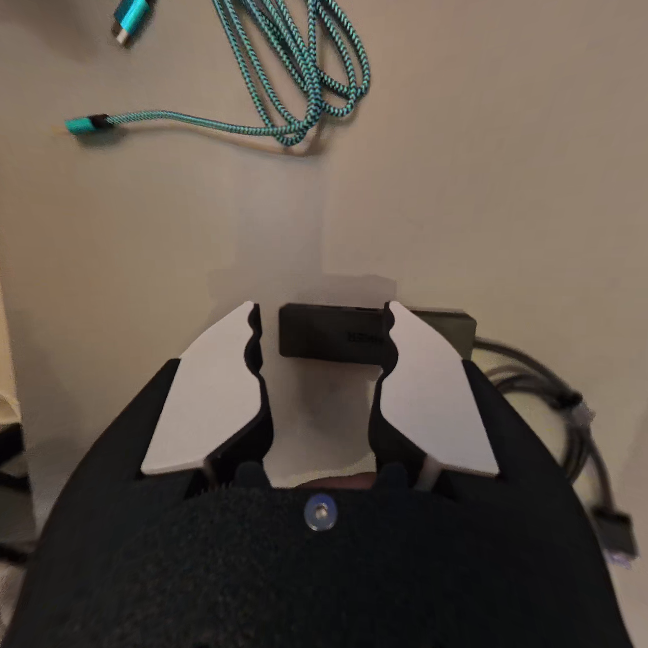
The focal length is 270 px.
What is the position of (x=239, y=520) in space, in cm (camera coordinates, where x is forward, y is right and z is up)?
(4.8, -1.5, -3.5)

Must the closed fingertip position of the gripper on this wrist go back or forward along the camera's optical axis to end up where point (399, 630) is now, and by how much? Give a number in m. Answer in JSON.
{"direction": "back", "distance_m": 0.106}

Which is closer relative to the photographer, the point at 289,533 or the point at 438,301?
the point at 289,533

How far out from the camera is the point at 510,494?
56 millimetres

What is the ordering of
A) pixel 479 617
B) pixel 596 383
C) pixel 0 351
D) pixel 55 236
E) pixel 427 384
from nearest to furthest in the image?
1. pixel 479 617
2. pixel 427 384
3. pixel 596 383
4. pixel 55 236
5. pixel 0 351

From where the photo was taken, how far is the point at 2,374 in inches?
11.87

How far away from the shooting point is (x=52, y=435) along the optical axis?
22.2 centimetres

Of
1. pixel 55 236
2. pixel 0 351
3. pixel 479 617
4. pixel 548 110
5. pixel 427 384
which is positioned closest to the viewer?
pixel 479 617

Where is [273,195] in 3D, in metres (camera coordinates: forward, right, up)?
(0.154, -0.028, 0.073)

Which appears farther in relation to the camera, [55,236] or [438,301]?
[55,236]

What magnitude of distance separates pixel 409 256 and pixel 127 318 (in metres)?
0.189

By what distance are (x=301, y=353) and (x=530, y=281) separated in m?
0.130

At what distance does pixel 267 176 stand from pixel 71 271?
152 millimetres

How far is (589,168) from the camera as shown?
0.420ft

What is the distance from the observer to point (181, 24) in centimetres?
14.1

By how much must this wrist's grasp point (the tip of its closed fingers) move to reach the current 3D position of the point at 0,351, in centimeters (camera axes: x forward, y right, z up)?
(15.3, -35.3, -4.0)

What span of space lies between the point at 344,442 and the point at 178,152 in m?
0.205

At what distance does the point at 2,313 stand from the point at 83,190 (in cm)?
20.1

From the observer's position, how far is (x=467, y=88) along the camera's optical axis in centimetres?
12.8

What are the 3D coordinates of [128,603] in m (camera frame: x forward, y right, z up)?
(0.039, -0.028, -0.040)

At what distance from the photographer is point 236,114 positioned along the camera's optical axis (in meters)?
0.147

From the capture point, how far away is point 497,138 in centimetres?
13.1

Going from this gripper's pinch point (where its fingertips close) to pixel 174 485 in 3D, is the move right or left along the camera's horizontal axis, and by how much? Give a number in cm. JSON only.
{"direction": "left", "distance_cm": 3.0}

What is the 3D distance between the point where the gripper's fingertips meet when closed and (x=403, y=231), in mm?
60

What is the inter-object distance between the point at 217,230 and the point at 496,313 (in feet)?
0.550

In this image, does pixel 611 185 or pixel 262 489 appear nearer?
pixel 262 489

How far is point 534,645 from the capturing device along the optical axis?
1.43 inches
